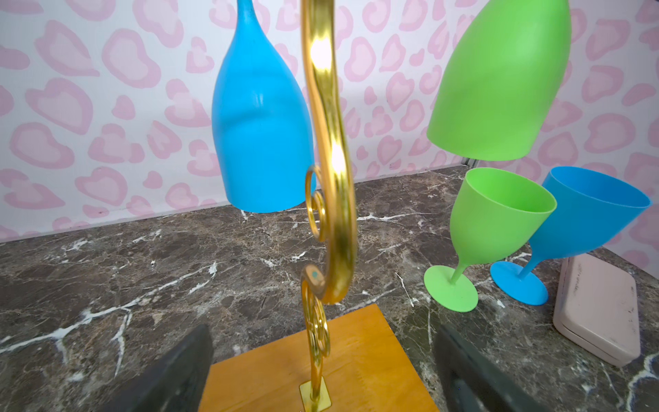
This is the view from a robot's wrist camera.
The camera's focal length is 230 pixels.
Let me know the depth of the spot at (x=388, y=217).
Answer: Approximately 469mm.
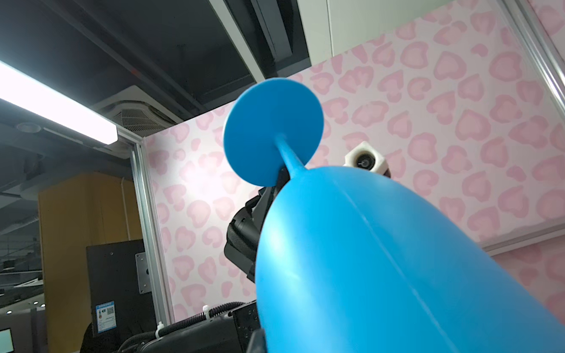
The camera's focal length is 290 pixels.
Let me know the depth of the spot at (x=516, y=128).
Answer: Approximately 650mm.
